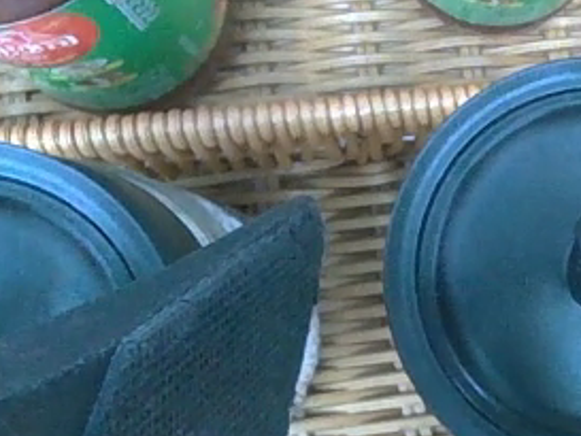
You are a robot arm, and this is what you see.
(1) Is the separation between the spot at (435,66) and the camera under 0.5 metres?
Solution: yes
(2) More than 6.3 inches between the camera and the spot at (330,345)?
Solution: yes
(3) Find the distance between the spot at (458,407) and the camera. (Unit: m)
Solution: approx. 0.12 metres
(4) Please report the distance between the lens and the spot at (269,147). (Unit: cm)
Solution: approx. 20 centimetres
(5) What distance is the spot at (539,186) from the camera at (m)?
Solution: approx. 0.11 metres
